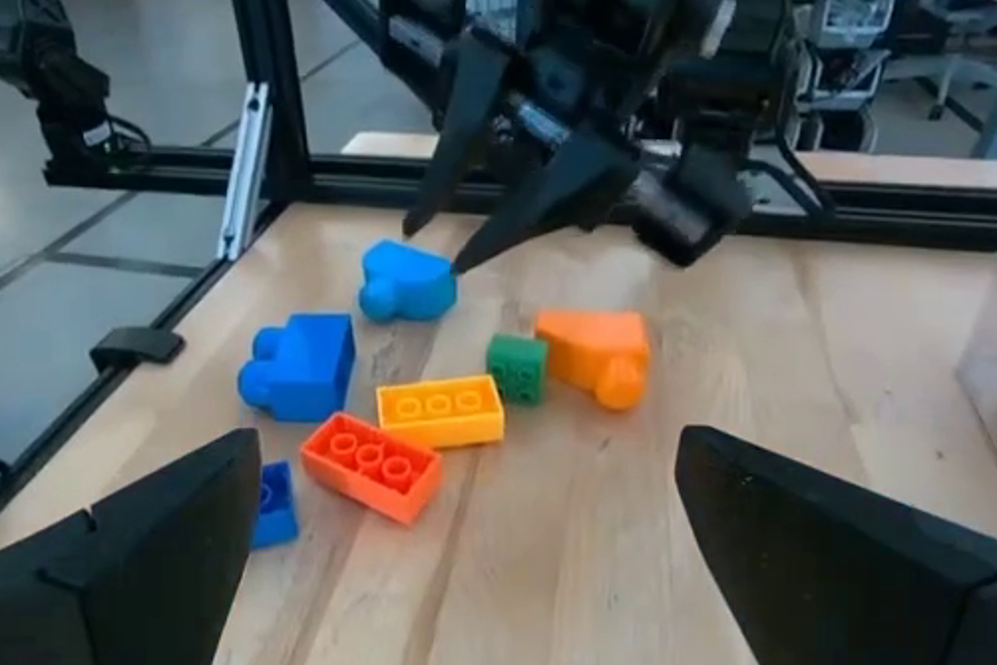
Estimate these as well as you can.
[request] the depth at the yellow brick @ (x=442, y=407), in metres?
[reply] Approximately 0.342 metres.
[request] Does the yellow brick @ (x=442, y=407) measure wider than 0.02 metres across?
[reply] Yep.
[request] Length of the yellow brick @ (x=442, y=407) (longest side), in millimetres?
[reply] Estimated 67 millimetres.
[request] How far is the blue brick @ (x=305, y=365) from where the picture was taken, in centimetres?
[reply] The camera is 35.6 centimetres from the blue brick @ (x=305, y=365).
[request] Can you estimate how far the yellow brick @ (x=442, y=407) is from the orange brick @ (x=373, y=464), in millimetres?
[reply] Roughly 55 millimetres in a straight line.
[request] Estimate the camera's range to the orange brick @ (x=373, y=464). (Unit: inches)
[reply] It's about 12.1 inches away.
